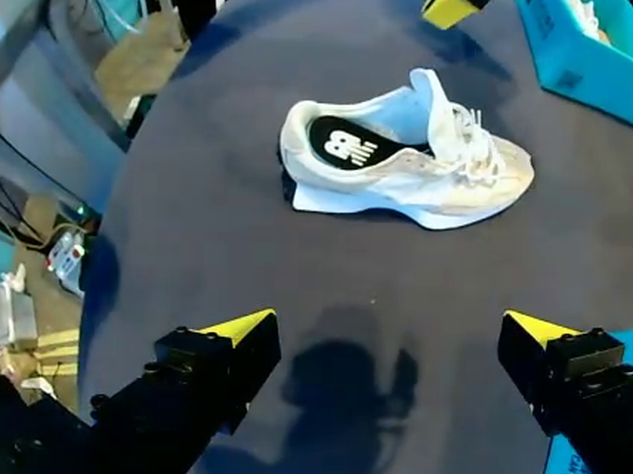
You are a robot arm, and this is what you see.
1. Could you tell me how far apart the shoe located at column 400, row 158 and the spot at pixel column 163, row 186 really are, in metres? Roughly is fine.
0.32m
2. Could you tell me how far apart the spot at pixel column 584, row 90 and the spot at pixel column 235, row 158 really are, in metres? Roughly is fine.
0.57m
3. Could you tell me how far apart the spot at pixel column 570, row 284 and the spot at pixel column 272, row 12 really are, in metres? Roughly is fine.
0.67m
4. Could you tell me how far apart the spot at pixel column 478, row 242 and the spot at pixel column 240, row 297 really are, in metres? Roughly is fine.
0.28m
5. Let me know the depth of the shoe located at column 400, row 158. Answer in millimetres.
Depth: 247mm.
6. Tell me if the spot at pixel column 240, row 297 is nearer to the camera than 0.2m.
nope
